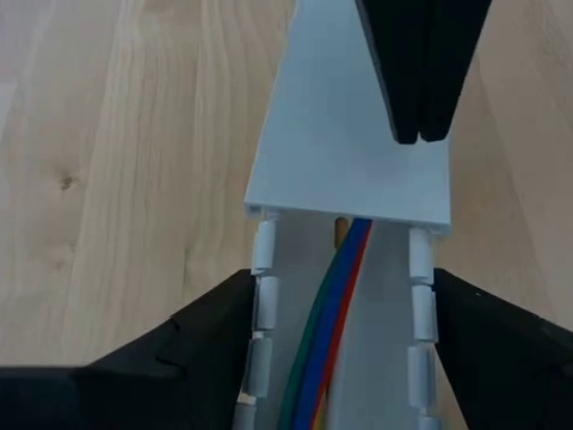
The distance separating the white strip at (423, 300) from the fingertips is 2.4 centimetres.
